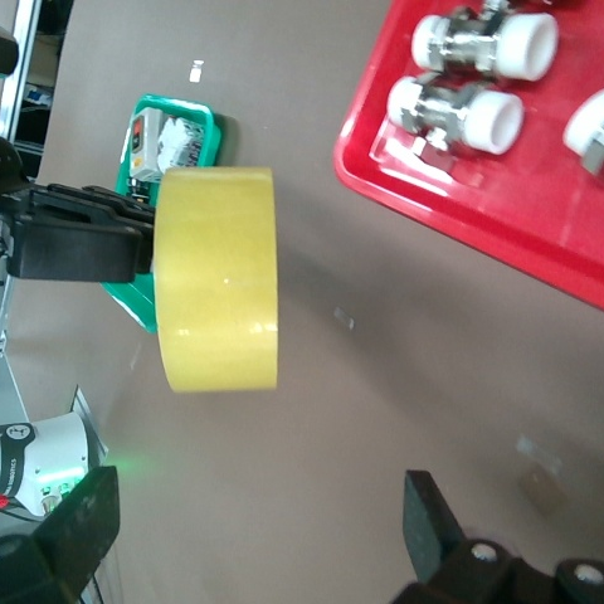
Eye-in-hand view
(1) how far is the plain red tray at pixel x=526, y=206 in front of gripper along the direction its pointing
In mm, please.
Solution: Something like 212 mm.
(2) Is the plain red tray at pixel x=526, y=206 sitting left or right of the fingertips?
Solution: Should be right.
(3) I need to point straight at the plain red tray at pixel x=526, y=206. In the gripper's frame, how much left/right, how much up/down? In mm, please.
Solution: Shift 183 mm to the right and 109 mm up.
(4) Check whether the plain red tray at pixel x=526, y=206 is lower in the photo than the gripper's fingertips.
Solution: No.
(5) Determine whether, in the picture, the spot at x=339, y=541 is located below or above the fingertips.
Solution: In the picture, the spot at x=339, y=541 is below the fingertips.
